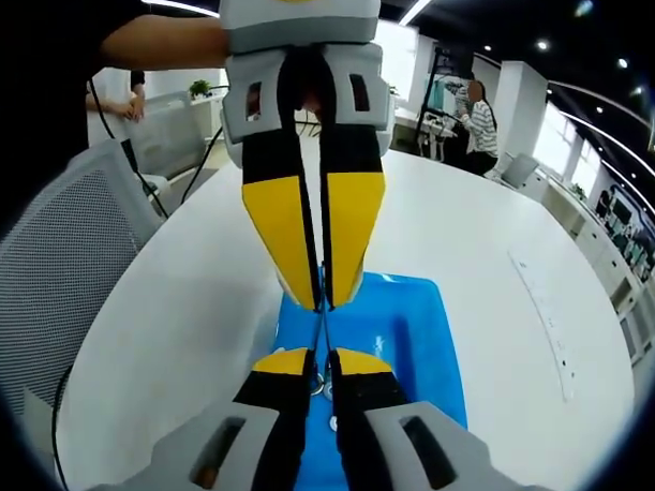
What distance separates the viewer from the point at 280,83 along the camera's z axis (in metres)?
0.084

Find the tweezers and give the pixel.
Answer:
(327,335)

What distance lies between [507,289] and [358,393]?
0.312m

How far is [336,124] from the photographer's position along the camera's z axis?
7.9 cm

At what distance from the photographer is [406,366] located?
0.537ft

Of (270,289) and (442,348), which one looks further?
(270,289)

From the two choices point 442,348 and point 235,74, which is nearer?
point 235,74

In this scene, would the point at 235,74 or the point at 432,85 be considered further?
the point at 432,85

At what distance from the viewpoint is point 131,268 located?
19.8cm

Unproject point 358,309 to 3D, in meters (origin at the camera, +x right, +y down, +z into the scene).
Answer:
(0.028, 0.057, 0.195)

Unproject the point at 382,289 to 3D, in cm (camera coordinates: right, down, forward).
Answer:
(4.5, 3.7, 18.2)

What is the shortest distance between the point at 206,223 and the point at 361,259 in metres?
0.269

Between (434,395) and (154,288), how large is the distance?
0.276 m

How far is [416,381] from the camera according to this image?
5.91 inches

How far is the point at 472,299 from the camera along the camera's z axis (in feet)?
0.762

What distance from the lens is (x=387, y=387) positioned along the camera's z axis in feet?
0.226

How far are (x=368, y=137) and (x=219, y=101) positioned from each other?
3.634m

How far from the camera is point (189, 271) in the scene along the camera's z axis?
21.4cm
